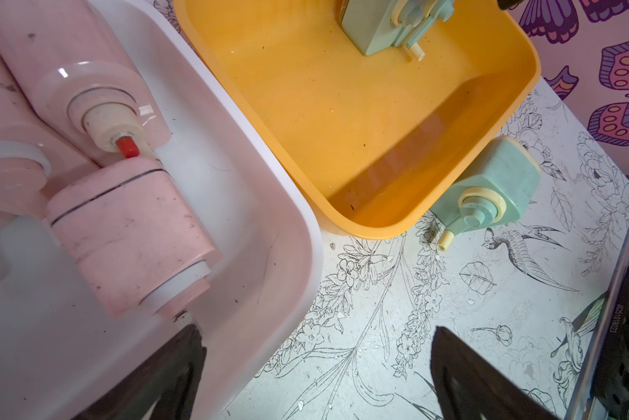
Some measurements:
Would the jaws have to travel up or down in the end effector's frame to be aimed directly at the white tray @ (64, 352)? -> Down
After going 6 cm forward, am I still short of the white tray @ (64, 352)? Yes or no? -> No
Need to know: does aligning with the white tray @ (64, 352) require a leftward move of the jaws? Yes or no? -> Yes
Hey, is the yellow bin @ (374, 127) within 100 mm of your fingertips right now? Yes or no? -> No
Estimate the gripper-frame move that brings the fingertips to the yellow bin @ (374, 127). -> 6.5 cm right; 4.1 cm up; 21.6 cm forward
